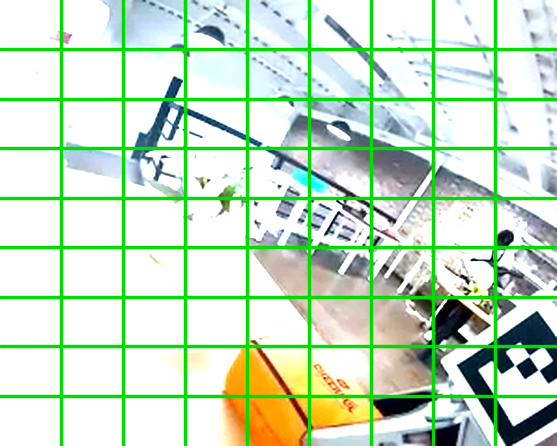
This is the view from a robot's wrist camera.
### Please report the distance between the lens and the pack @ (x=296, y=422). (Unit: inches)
6.6

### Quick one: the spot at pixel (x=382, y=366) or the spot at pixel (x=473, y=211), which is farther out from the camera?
spot at pixel (x=473, y=211)

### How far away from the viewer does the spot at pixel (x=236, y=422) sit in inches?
8.2

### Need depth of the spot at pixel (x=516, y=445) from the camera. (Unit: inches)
2.9

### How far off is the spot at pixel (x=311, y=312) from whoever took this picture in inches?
84.7

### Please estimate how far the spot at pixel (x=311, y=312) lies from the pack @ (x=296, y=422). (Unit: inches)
81.7

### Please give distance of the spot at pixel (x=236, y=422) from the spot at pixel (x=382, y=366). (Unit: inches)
80.5

